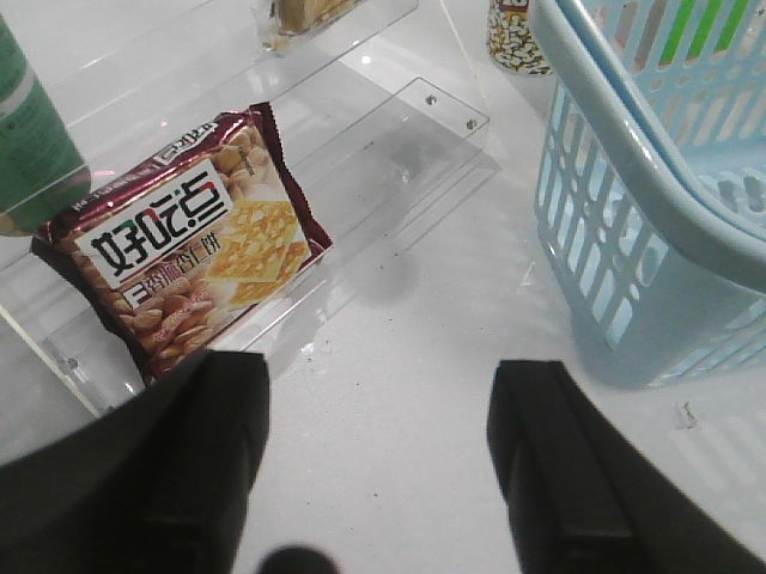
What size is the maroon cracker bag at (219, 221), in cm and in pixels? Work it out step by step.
Real size ≈ 13.4 cm
Edge pixels: (93, 306), (289, 175)
Size in the image = √((289 - 93)² + (306 - 175)²) = 236 px
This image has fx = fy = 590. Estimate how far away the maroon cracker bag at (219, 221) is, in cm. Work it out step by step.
Distance from the camera = focal length · real size / size in the image = 590 · 13.4 / 236 = 33.5 cm
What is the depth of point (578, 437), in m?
0.089
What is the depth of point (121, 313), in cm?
31.9
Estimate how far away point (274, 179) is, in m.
0.355
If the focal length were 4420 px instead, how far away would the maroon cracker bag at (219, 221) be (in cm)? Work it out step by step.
Distance from the camera = focal length · real size / size in the image = 4420 · 13.4 / 236 = 251.0 cm
